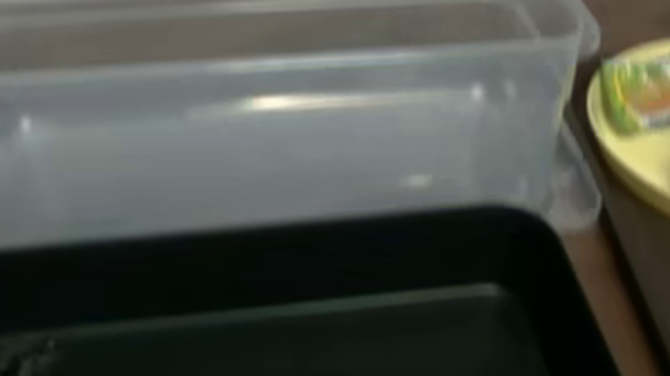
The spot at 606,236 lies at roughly 14 inches from the camera.
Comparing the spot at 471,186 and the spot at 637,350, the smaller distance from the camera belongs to the spot at 637,350.
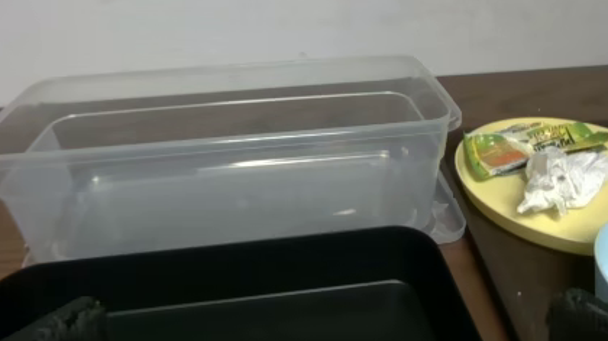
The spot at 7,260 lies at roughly 14 inches from the camera.
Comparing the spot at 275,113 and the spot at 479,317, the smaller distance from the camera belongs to the spot at 479,317.
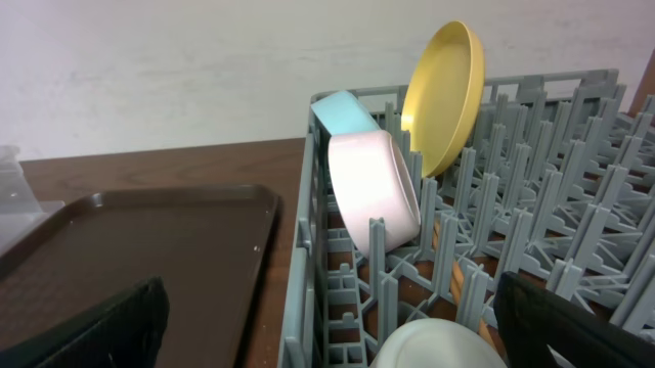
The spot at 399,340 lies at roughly 6 inches from the camera.
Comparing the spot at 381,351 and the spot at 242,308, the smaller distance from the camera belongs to the spot at 381,351.
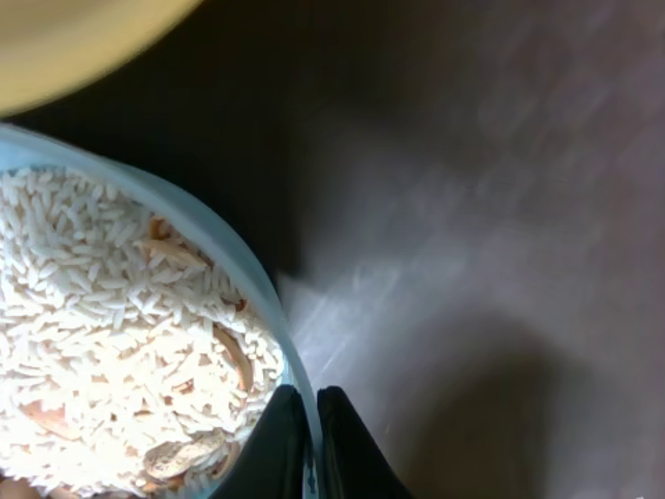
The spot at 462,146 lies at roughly 4 inches from the camera.
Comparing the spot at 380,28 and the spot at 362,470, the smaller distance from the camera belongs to the spot at 362,470.
